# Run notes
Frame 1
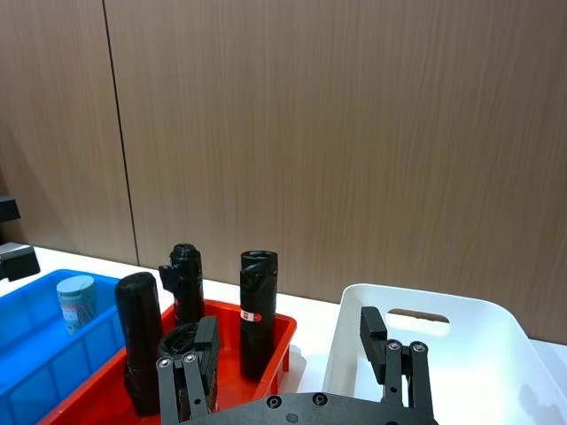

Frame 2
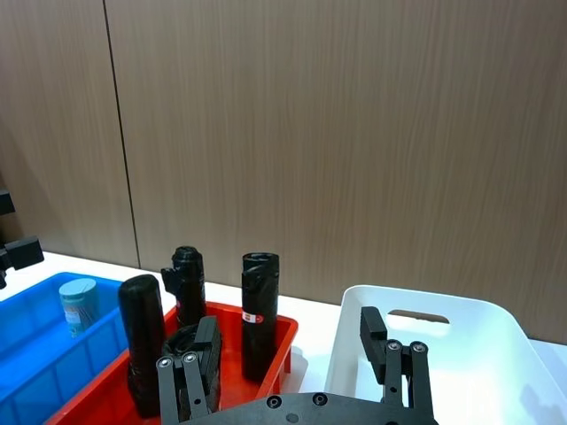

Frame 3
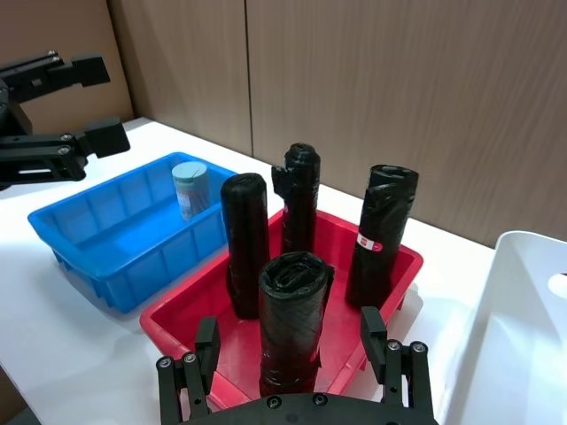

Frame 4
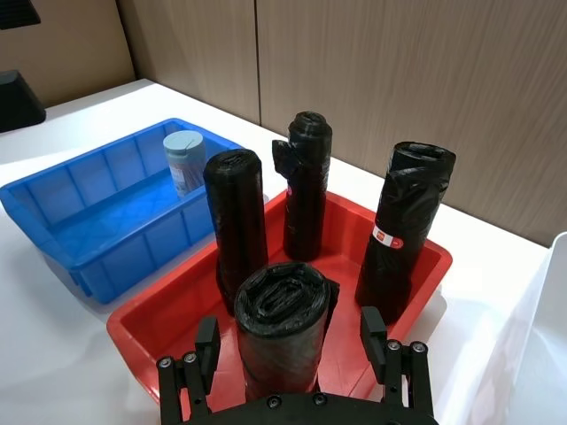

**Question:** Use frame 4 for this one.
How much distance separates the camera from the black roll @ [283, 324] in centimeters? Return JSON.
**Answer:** {"answer_cm": 15.3}

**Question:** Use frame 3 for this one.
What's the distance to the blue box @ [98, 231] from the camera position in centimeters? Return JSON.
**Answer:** {"answer_cm": 49.7}

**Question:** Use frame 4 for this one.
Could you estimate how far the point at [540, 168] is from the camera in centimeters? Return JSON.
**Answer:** {"answer_cm": 37.9}

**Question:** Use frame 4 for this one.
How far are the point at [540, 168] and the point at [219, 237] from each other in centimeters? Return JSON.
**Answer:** {"answer_cm": 35.5}

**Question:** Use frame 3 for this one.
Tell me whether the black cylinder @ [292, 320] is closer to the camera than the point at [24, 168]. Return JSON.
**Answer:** {"answer": false}

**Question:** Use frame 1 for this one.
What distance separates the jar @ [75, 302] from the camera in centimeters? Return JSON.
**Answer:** {"answer_cm": 49.1}

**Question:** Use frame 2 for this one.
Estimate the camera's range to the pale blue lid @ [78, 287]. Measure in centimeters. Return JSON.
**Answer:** {"answer_cm": 50.6}

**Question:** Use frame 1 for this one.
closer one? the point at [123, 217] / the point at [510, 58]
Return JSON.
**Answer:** {"answer": "point at [510, 58]"}

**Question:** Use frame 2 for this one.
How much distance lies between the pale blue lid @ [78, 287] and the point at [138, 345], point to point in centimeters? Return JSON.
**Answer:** {"answer_cm": 20.8}

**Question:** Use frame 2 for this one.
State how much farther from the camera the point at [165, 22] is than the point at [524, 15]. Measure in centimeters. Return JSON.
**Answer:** {"answer_cm": 15.5}

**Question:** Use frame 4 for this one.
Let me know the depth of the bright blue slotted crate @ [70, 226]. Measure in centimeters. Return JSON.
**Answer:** {"answer_cm": 43.0}

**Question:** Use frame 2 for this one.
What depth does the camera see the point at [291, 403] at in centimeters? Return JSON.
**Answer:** {"answer_cm": 10.6}

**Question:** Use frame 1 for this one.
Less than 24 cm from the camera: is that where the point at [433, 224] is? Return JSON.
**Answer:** {"answer": false}

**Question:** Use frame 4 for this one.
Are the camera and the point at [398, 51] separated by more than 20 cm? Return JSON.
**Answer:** {"answer": true}

